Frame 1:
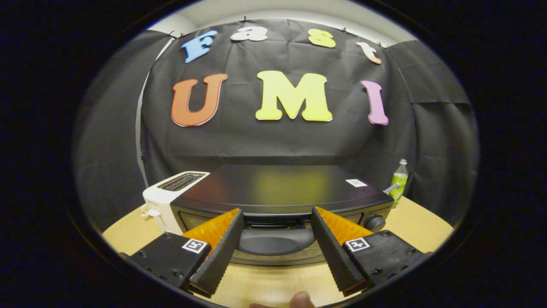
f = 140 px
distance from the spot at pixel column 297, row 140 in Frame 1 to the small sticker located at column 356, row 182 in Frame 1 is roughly 370 mm
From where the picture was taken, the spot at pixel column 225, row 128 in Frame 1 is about 540 mm away.
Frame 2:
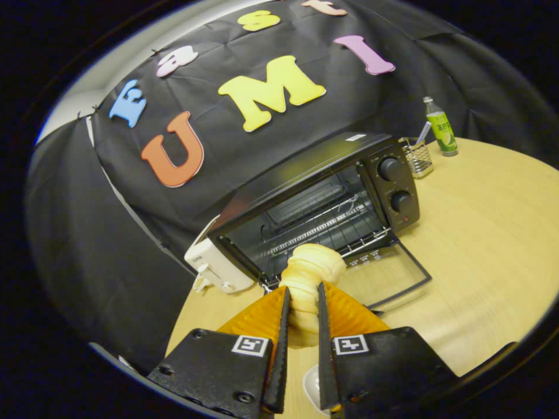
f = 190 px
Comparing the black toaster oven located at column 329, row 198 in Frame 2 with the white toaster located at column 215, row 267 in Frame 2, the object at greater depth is the black toaster oven.
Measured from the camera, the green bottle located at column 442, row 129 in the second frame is 313 mm away.
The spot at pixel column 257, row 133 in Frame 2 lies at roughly 628 mm from the camera.
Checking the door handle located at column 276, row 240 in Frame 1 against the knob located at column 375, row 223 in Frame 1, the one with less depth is the door handle.
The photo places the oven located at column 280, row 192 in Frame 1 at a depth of 197 mm.
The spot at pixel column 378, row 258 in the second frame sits 271 mm from the camera.
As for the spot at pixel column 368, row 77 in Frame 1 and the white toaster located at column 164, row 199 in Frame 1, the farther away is the spot at pixel column 368, row 77 in Frame 1.
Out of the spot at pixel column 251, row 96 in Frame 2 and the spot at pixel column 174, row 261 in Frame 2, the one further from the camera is the spot at pixel column 174, row 261 in Frame 2.
